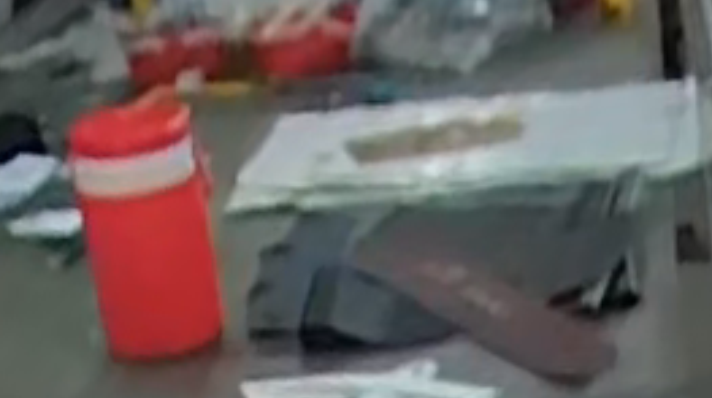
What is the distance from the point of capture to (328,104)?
2296 mm

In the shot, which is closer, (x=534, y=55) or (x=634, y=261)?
(x=634, y=261)

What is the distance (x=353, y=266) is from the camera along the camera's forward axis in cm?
185.3

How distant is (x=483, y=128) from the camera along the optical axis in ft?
7.28

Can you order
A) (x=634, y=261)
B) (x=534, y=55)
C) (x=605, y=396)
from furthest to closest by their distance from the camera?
1. (x=534, y=55)
2. (x=634, y=261)
3. (x=605, y=396)

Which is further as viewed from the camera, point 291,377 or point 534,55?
point 534,55

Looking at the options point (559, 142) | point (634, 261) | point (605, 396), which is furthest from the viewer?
point (559, 142)

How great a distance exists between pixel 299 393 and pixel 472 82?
0.90m

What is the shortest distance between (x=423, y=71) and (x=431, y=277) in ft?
2.25

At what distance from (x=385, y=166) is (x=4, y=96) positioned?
2.530 ft

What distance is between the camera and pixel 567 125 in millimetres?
2108

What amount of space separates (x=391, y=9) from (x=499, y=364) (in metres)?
1.03

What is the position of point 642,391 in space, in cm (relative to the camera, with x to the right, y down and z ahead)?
(25.6, 17.2, 153.8)

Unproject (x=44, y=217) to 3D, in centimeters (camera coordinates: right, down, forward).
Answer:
(-37.4, 2.3, 204.9)

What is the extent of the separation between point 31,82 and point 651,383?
4.348ft

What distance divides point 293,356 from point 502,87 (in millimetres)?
787

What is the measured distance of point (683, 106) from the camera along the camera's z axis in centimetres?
212.9

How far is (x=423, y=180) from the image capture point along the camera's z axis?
202.8 cm

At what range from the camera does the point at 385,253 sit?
187.8 cm

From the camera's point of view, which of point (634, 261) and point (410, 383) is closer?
point (410, 383)

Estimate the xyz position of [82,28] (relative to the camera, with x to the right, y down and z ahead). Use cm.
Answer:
(-41.2, -25.7, 258.7)

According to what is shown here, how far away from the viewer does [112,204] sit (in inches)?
69.86

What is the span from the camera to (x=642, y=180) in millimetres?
1977
